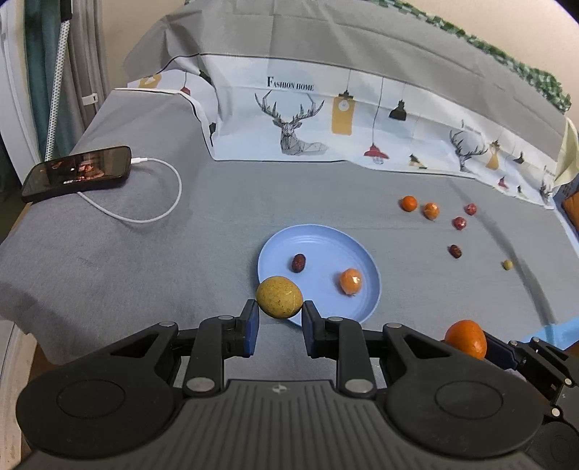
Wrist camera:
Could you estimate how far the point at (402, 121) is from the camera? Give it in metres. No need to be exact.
The camera is 0.68 m from the point at (402, 121).
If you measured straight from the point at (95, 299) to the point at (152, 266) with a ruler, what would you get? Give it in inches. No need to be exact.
Just about 4 in.
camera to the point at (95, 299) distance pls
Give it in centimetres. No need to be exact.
It's about 21 cm away.
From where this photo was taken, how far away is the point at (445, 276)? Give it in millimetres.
About 464 mm.
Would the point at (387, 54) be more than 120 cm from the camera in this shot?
no
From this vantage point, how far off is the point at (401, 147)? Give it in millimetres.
720 mm.
